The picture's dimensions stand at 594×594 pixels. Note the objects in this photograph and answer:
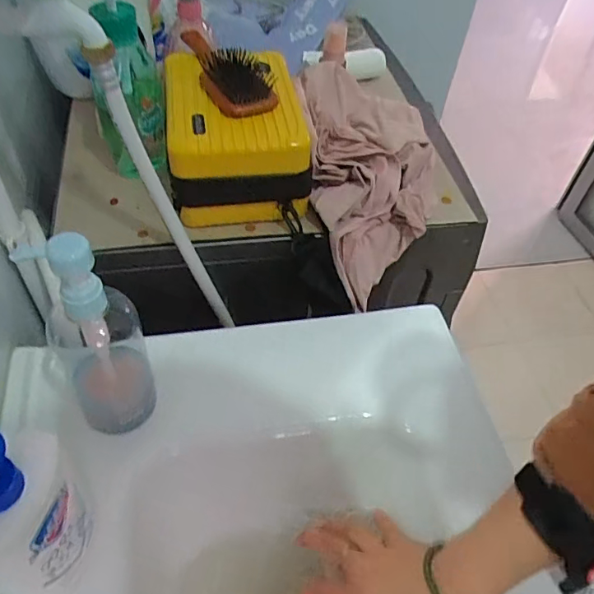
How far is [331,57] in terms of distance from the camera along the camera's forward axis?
0.700m

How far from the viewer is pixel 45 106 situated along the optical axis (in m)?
0.760

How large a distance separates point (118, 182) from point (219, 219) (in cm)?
15.3

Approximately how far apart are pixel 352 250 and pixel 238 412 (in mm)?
216

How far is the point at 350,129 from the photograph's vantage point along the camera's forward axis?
62.3cm

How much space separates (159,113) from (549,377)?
1.532 m

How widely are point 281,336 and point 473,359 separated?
4.039 feet

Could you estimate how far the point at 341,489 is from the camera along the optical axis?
53.1cm

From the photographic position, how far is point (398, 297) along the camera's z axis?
2.366ft

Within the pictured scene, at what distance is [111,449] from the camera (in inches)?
19.80

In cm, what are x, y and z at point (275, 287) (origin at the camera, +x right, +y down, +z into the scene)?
(-2.9, -1.3, 69.6)

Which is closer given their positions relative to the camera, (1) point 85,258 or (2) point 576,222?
(1) point 85,258

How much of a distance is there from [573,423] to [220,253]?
1.301 ft

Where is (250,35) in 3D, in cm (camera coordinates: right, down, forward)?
(-7.6, -43.0, 86.4)

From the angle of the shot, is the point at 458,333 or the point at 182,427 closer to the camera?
the point at 182,427

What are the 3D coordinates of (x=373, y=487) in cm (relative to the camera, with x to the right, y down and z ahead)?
(7.6, 18.9, 52.1)

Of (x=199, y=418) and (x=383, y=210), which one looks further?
(x=383, y=210)

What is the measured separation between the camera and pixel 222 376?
0.558 meters

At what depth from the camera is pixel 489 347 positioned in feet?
5.377

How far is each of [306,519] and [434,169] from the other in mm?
421

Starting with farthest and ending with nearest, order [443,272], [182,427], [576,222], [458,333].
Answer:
[576,222], [458,333], [443,272], [182,427]

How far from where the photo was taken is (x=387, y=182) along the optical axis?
600 mm

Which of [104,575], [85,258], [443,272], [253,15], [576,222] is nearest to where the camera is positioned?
[85,258]
